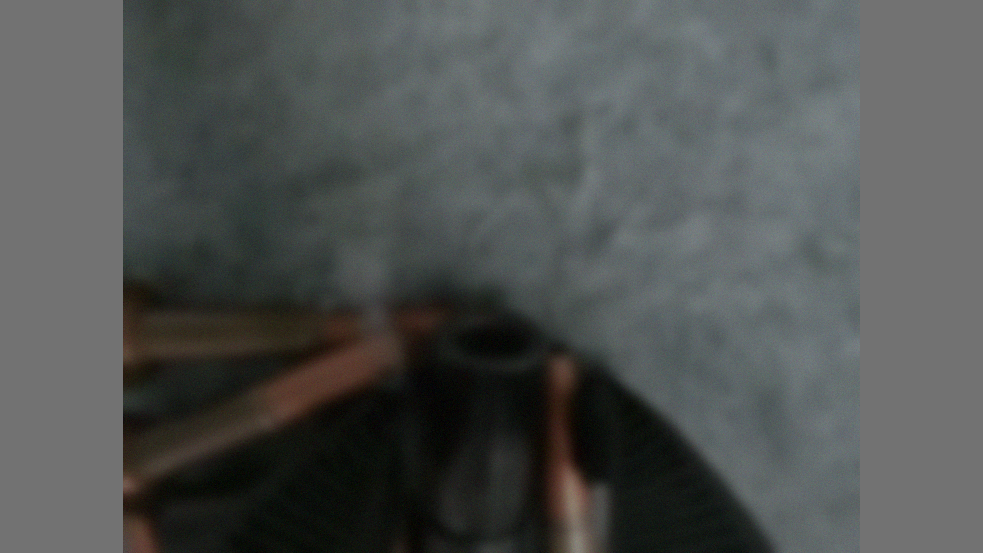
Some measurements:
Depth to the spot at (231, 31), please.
11.7 centimeters

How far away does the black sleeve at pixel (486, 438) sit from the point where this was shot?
10.0 centimeters

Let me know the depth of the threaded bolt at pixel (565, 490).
11.1 centimeters

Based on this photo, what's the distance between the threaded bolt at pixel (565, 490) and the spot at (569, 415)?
1.2 centimeters

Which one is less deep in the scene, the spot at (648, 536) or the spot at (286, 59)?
The spot at (648, 536)

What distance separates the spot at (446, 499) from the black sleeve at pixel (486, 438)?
1.4 centimeters

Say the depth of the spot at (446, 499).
10.6 centimeters

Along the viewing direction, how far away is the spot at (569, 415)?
11.3 centimeters

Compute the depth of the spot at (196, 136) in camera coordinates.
12.2 centimeters

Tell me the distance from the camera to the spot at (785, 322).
11.1 centimeters

